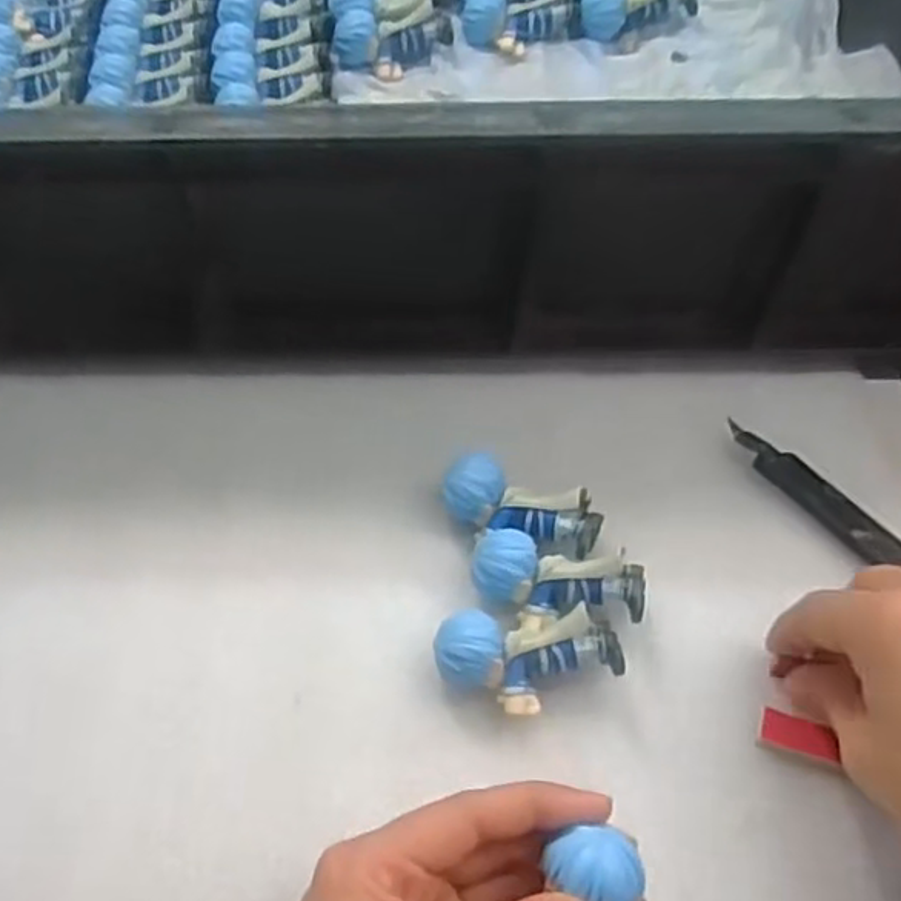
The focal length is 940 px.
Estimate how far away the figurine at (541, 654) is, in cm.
33.3
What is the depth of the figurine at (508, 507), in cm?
36.6
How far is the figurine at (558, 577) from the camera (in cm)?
34.9
